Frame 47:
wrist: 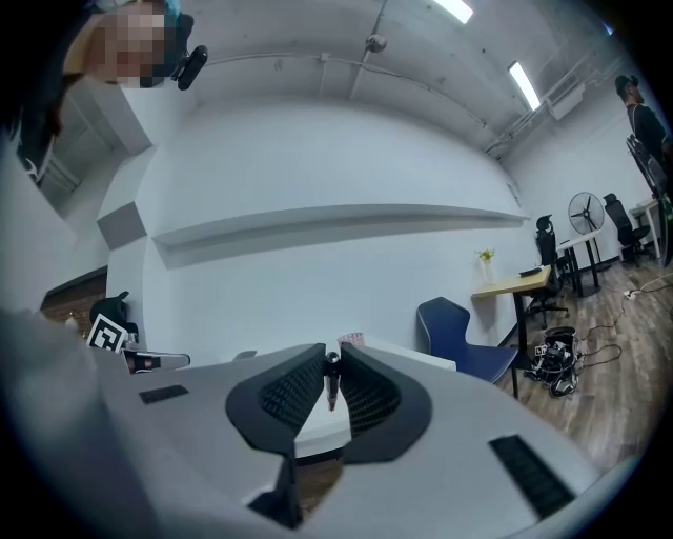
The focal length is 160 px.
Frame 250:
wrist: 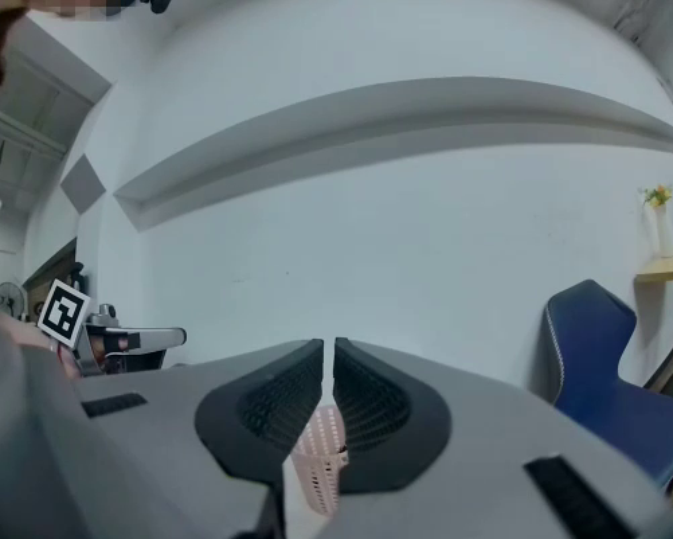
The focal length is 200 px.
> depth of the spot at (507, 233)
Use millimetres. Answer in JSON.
{"answer_mm": 518}
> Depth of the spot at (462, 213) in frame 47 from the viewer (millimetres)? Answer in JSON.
{"answer_mm": 1382}
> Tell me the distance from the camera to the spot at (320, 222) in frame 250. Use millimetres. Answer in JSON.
{"answer_mm": 605}
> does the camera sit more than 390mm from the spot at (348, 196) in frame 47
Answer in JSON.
{"answer": true}
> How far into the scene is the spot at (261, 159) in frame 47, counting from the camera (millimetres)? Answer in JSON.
{"answer_mm": 886}
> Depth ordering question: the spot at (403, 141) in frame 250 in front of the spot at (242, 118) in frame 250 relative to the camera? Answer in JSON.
{"answer": false}
